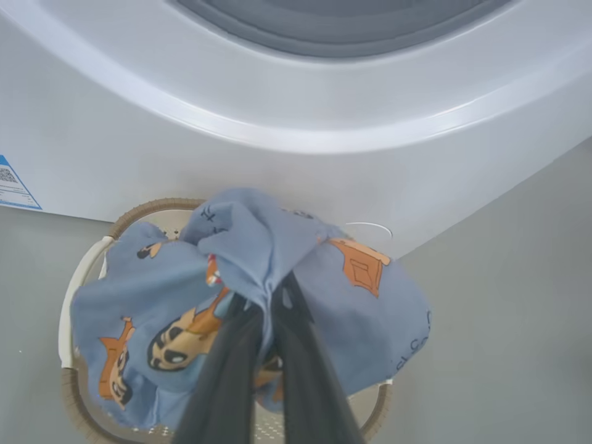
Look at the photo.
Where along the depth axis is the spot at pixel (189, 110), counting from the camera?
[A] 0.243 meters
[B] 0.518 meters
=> [A] 0.243 meters
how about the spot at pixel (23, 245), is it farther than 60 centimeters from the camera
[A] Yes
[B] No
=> [B] No
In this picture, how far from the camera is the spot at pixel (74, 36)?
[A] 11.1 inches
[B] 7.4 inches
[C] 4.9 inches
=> [B] 7.4 inches
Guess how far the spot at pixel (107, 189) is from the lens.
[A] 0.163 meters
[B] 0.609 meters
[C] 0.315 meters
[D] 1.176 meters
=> [C] 0.315 meters
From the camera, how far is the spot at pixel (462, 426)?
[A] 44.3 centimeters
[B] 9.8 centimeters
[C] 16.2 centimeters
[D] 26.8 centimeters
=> [A] 44.3 centimeters
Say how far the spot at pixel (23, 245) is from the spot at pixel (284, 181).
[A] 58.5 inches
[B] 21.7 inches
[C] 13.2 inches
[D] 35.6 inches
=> [C] 13.2 inches
